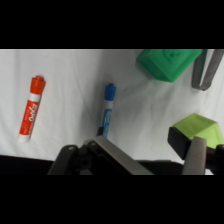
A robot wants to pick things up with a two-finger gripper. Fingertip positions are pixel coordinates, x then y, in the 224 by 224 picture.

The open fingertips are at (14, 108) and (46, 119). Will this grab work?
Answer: Yes

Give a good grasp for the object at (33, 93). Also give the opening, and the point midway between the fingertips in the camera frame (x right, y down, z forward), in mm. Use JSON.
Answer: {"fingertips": [[19, 106], [43, 114]], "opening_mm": 40, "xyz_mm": [-143, -5, 214]}

